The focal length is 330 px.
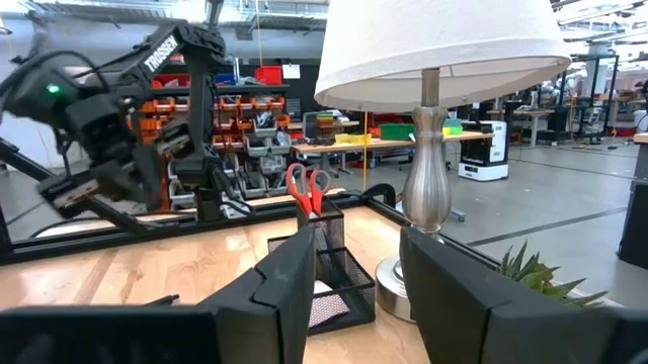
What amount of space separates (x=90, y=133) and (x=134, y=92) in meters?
0.117

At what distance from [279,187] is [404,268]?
2326 mm

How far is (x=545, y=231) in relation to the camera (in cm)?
265.4

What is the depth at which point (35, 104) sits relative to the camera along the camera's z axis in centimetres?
37.6

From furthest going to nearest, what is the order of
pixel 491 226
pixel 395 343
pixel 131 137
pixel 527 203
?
pixel 527 203, pixel 491 226, pixel 131 137, pixel 395 343

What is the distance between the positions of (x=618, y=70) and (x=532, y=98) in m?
1.370

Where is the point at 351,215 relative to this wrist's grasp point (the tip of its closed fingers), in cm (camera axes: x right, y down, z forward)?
(5.0, 5.6, 64.0)

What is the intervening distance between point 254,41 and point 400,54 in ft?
17.691

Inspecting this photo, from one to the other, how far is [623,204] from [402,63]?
4078 millimetres

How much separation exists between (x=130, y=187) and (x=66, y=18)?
5992mm

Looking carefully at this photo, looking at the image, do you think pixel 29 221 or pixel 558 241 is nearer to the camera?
pixel 558 241

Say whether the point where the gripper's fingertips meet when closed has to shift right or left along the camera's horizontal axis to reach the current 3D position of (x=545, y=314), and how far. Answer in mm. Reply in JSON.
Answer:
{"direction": "right", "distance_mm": 21}

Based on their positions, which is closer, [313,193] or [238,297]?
[238,297]

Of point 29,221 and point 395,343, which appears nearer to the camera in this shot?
point 395,343

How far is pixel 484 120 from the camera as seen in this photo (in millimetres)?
4130

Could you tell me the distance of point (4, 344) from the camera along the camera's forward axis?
0.036m

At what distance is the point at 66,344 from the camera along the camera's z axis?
3.6 centimetres

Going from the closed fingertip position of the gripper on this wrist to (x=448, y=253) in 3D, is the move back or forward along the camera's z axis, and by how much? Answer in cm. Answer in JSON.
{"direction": "back", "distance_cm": 2.6}

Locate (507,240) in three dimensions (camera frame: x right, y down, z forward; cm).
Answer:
(141.2, 44.2, 251.9)

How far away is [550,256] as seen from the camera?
2.250 meters

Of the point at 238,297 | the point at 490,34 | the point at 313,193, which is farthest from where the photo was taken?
the point at 313,193

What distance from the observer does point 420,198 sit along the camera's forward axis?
38.2 centimetres

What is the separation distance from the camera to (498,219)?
2940 millimetres

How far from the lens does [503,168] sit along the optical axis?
4290 mm

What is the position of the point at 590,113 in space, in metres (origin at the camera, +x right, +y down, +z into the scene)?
(4.495, -1.178, 5.485)

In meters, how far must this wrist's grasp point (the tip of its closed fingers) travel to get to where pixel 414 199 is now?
0.293

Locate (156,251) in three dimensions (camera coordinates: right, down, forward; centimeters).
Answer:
(-31.5, 12.7, 60.6)
